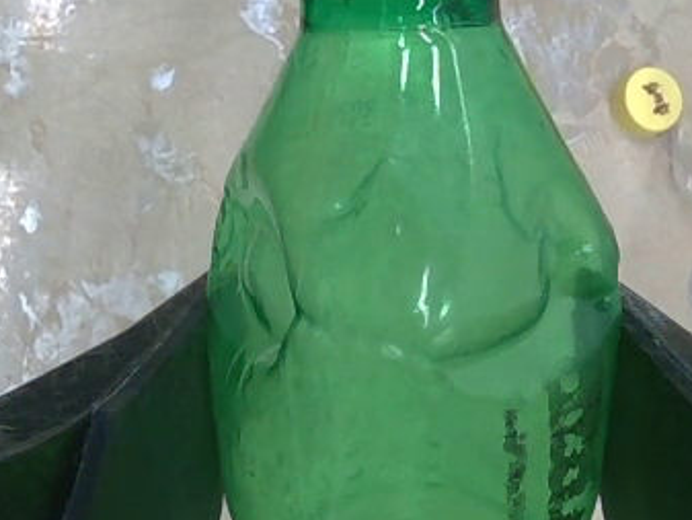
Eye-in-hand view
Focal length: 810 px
Question: the surface at 216,268 or the surface at 146,107 nearer to camera
Answer: The surface at 216,268.

Question: How far do you reckon the surface at 327,375 is from the surface at 140,342 in metres?
Answer: 0.028 m.

Question: Please estimate how far the surface at 465,255 lies from the surface at 430,410. I need it in metres.
Answer: 0.019 m.

Question: Does the surface at 327,375 lie beyond 0.06 m of the camera? Write 1 for yes and 0 for no.
Answer: 1

Question: In this picture, how far from the camera is the surface at 177,188 in metres?
Answer: 0.311 m.

